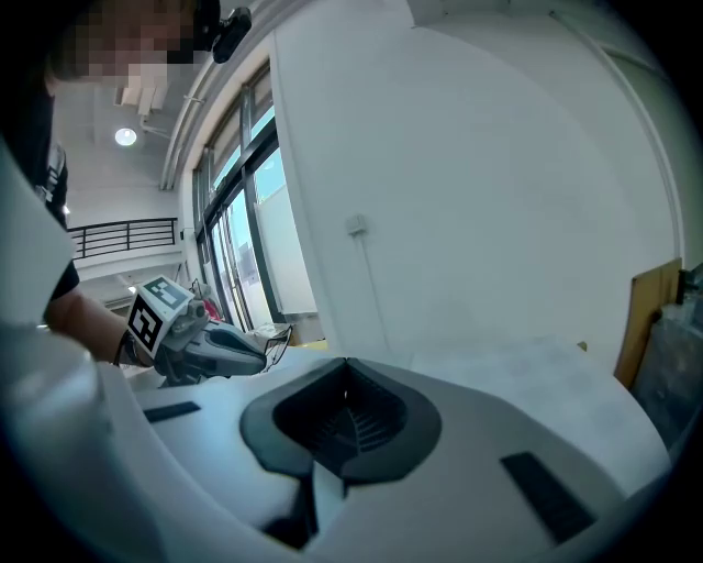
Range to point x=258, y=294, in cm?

It's 179.5 cm away.

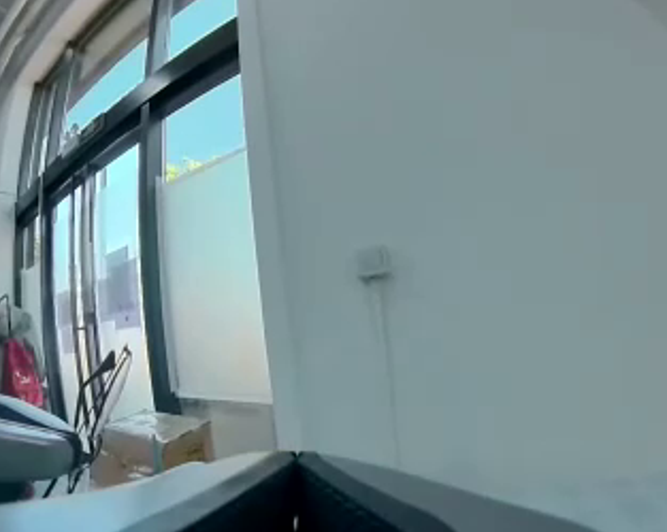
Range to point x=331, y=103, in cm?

It's 98.2 cm away.

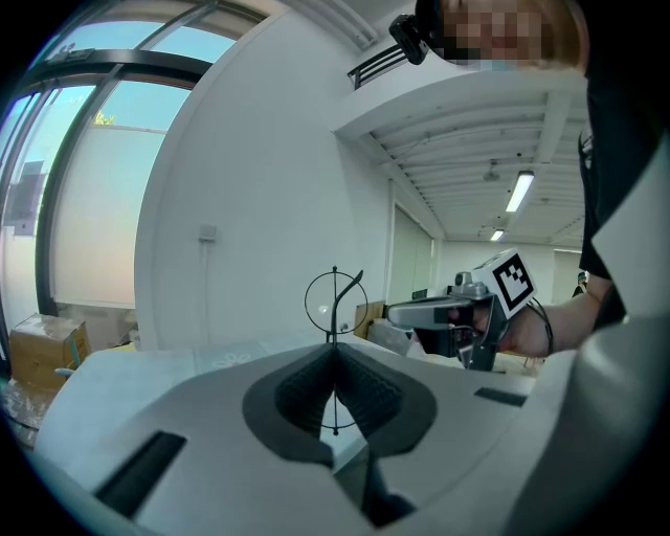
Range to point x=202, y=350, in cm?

It's 46.1 cm away.

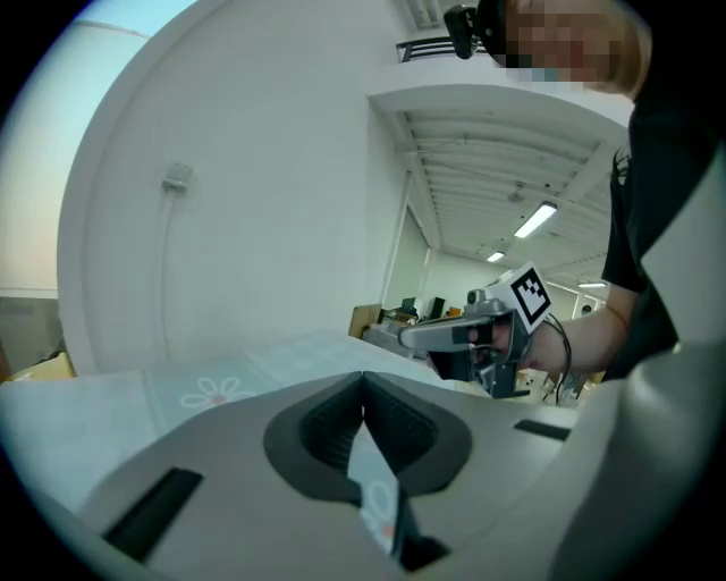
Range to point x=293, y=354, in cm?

It's 50.5 cm away.

